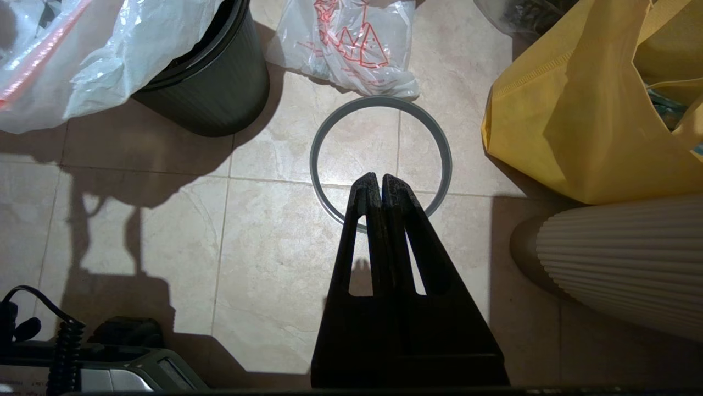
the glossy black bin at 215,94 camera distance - 47 centimetres
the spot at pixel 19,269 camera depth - 61 centimetres
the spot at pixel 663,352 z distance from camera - 62 centimetres
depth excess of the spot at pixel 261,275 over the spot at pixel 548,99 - 12 centimetres
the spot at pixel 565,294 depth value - 58 centimetres
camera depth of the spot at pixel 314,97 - 66 centimetres
